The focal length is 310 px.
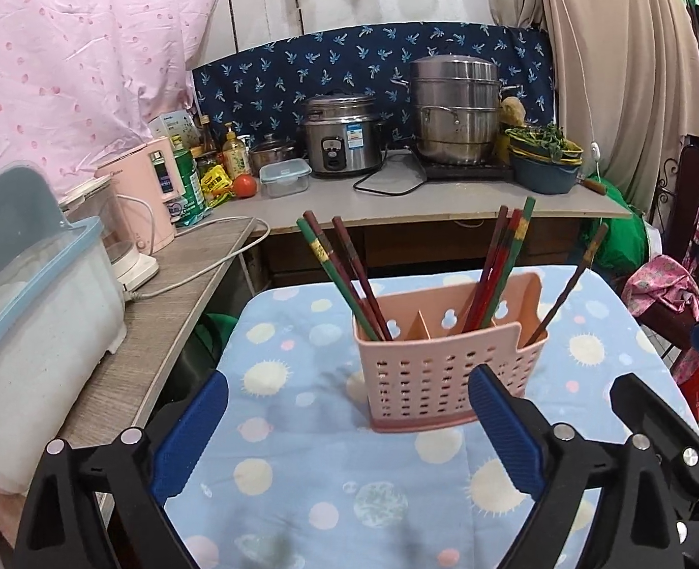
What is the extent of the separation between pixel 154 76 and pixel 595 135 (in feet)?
5.411

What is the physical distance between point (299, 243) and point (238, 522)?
2.356 ft

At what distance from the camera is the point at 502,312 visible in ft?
0.990

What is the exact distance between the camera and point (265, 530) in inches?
9.08

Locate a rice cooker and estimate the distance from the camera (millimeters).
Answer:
(342, 135), 847 millimeters

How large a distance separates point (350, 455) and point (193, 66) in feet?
4.645

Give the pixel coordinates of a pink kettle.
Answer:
(142, 194)

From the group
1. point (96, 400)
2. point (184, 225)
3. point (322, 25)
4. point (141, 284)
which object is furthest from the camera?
point (322, 25)

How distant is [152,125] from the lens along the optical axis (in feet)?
2.739

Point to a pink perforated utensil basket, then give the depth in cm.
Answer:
[447, 371], 25.4 cm

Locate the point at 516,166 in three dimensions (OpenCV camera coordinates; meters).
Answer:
(0.484, -0.339, 0.766)

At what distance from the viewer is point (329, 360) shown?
415 millimetres

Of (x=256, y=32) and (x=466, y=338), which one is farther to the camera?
(x=256, y=32)

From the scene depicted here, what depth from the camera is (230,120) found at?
109.3cm

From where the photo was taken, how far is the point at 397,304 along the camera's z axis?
0.945 feet

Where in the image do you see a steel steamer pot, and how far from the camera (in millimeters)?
[457,112], 716 millimeters

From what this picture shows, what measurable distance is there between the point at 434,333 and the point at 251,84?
1169 millimetres

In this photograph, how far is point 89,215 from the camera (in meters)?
0.418

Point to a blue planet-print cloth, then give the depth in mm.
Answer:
(294, 483), 274 mm

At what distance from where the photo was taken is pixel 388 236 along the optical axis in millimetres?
803

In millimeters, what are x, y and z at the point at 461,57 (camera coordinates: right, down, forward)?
(305, -610, 642)
